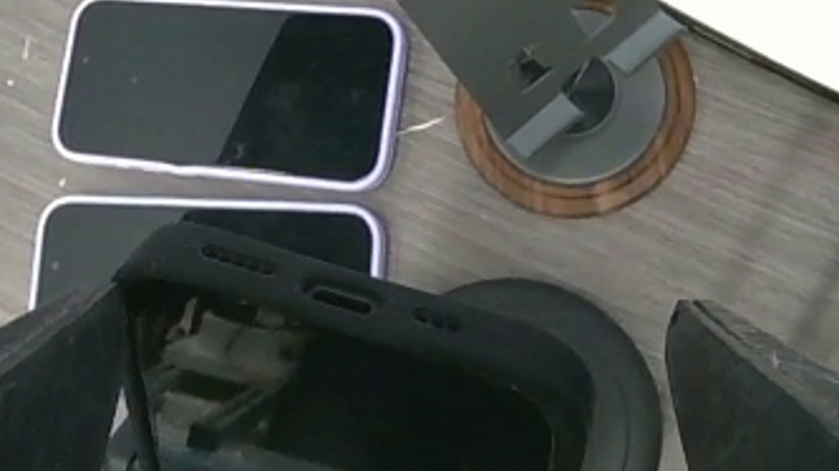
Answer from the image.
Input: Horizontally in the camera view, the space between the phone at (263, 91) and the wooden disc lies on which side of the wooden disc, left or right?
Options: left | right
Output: left
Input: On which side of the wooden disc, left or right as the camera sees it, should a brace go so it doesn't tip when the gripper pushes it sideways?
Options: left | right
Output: right
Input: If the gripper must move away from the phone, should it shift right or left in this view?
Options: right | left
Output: right
